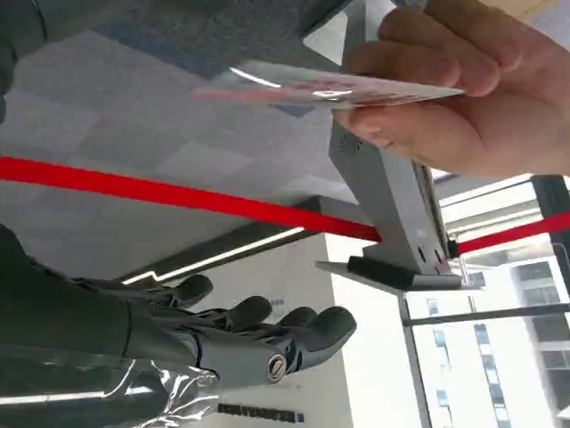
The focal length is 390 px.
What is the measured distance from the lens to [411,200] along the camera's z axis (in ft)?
4.151

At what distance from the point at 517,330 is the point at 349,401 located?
1.476 meters

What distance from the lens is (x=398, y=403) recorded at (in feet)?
10.618

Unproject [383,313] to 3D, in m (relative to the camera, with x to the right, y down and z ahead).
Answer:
(0.864, 0.882, 3.485)

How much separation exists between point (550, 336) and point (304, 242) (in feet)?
6.457

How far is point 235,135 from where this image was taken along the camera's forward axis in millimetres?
2213

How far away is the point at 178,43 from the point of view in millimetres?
1471

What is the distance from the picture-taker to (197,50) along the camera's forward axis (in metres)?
1.526

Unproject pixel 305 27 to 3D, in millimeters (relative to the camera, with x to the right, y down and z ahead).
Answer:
(74, -721, 1496)

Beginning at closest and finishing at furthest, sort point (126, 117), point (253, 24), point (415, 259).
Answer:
point (415, 259), point (253, 24), point (126, 117)

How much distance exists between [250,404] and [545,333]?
96.99 inches

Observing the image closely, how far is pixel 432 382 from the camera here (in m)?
3.561

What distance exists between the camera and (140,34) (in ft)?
4.613

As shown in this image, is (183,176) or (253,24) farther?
(183,176)

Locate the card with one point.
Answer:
(322, 89)

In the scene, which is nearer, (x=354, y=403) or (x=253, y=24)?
(x=253, y=24)

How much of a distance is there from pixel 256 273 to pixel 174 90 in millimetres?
2263

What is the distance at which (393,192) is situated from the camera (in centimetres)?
120.5
